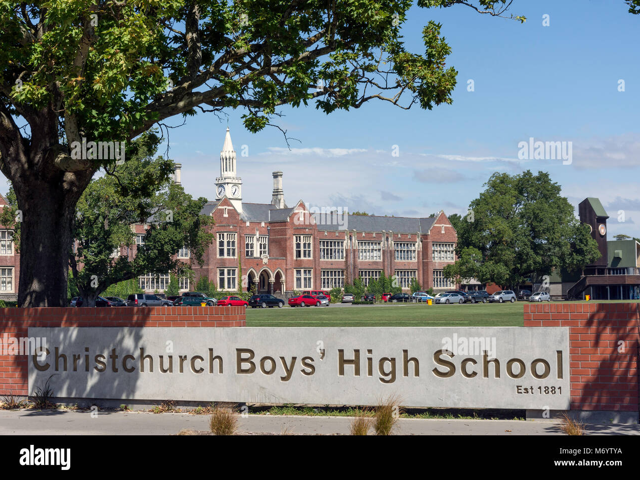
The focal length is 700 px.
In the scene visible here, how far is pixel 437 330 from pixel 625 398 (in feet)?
8.85

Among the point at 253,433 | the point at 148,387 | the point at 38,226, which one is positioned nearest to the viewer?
the point at 253,433

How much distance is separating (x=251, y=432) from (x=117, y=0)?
316 inches

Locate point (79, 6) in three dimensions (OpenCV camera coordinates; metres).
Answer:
(-3.77, -3.66, 10.88)

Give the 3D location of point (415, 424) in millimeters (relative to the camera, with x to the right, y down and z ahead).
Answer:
(1346, 2597, 9811)

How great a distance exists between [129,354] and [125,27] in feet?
17.7

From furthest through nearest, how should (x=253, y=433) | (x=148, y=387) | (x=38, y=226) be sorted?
1. (x=38, y=226)
2. (x=148, y=387)
3. (x=253, y=433)

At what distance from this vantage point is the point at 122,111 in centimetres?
1229

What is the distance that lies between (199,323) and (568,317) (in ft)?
18.6

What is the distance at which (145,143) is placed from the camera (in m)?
17.6

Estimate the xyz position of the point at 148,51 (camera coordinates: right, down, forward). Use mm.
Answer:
(-3274, -3595, 13261)

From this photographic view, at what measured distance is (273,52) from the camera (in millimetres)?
13931

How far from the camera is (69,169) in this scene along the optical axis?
12818 mm

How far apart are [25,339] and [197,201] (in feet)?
141

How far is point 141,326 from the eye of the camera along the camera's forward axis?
11.5 m

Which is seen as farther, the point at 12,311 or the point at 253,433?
the point at 12,311

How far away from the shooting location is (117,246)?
164ft

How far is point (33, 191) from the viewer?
13.4 meters

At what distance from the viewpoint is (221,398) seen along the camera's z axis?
1093 centimetres

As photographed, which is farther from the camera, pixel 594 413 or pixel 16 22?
pixel 16 22

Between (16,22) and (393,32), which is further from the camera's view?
(393,32)

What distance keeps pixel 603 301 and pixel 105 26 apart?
77.0 metres
